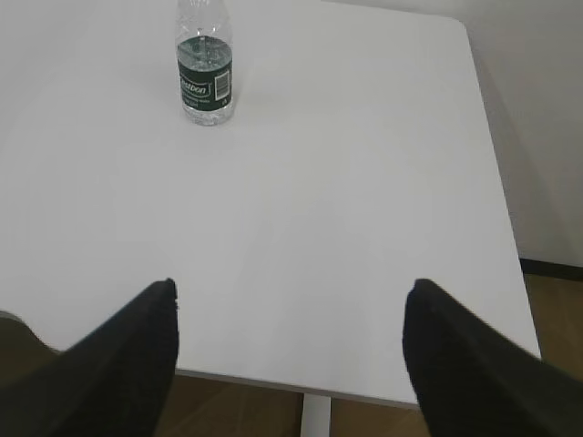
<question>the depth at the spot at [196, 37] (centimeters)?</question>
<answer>about 39.0 centimeters</answer>
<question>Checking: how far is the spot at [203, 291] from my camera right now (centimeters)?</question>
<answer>about 34.6 centimeters</answer>
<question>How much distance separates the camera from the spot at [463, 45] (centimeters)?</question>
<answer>about 56.2 centimeters</answer>
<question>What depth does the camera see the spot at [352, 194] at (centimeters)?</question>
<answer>about 41.4 centimeters</answer>
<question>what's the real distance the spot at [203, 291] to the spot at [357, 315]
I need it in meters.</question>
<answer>about 0.121 meters</answer>
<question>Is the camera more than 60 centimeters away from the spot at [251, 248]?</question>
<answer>no</answer>
